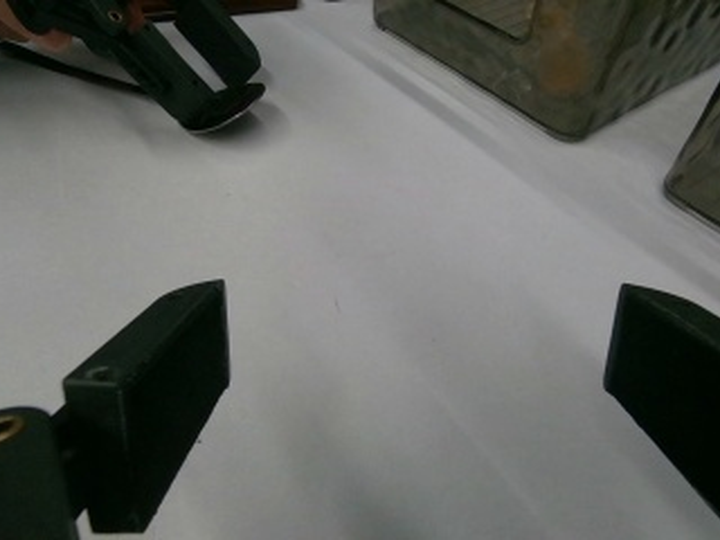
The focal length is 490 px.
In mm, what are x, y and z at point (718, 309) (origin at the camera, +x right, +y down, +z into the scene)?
(118, 13, 157)

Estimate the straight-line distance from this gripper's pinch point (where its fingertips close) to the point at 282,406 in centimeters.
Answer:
5.6

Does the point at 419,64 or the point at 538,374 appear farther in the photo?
the point at 419,64

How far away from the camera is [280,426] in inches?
5.45

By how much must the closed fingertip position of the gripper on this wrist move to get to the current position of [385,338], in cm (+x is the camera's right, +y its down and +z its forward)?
(-0.3, 1.5, 4.3)

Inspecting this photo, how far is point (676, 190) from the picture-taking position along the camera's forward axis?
0.19 metres

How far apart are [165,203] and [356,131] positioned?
88mm

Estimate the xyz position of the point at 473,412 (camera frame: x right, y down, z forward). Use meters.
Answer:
(0.032, 0.041, 0.139)

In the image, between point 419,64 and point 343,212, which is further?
point 419,64

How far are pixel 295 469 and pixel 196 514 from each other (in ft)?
0.09

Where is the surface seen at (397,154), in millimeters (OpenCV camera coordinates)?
(16, -50, 212)

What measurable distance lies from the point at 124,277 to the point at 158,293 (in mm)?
16

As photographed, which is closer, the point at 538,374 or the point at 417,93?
the point at 538,374

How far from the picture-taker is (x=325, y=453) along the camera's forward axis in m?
0.13

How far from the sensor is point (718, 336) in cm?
7.1

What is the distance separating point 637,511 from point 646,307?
0.07 m

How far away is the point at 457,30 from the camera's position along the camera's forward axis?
232 mm

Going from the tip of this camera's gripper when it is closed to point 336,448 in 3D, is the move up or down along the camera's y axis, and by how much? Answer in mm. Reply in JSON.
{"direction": "down", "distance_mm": 42}

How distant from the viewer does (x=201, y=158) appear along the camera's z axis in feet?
0.70

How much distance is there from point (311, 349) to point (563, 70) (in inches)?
5.93

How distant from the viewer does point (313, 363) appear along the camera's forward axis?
150 millimetres

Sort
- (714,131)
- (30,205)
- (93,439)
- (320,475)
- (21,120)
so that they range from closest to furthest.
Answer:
(93,439), (320,475), (714,131), (30,205), (21,120)

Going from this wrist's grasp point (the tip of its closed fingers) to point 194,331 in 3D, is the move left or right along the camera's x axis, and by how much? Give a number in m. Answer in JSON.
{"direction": "left", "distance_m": 0.039}

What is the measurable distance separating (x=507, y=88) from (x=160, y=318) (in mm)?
197

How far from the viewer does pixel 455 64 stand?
0.24 meters

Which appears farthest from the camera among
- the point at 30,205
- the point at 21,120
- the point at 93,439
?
the point at 21,120

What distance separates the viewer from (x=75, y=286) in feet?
0.57
